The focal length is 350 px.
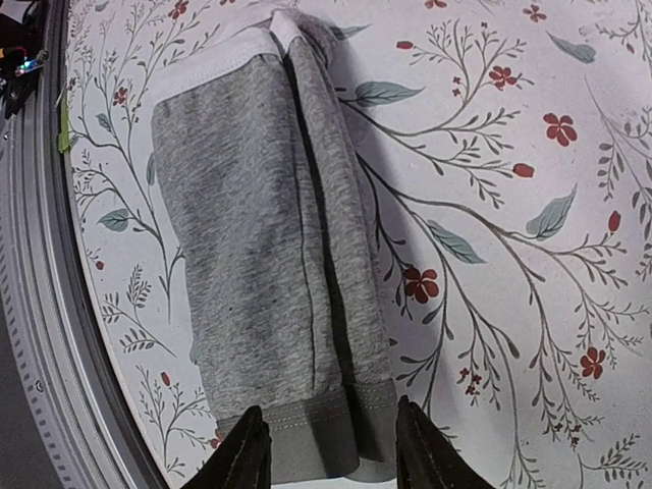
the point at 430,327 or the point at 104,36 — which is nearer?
the point at 430,327

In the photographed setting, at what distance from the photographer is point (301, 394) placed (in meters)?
0.115

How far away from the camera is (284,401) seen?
0.382 ft

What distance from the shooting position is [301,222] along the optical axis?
0.128 metres

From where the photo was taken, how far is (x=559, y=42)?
0.418 ft

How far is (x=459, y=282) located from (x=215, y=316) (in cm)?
10.2

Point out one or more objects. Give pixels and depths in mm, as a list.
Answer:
- underwear [255,234]: 127 mm

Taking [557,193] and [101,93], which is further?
[101,93]

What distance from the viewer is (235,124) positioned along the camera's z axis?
5.75 inches

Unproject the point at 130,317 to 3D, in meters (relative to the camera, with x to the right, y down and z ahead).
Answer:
(-0.118, 0.045, 0.182)

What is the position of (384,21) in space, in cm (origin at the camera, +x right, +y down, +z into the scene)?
(2.9, -11.4, 15.4)

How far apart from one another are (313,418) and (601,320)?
126mm

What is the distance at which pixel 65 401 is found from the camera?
200 millimetres

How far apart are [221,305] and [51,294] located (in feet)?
0.624

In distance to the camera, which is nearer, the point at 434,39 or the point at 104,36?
the point at 434,39

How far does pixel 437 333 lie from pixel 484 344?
21mm

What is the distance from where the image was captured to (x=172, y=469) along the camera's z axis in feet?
0.548

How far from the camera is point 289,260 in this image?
12.6 cm
